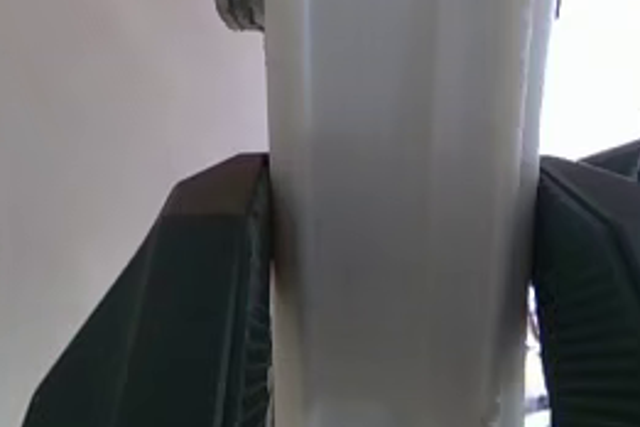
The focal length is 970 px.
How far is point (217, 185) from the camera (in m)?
0.086
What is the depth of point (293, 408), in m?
0.098
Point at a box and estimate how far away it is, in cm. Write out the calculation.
Position in the image: (413, 8)
Edge pixels: (273, 167), (535, 176)
Apparent size = √((535 - 273)² + (176 - 167)²) = 262 px
Actual size ≈ 2.3 cm
Depth = focal length × actual size / apparent size = 970 × 2.3 / 262 = 8.5 cm
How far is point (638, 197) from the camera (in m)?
0.082
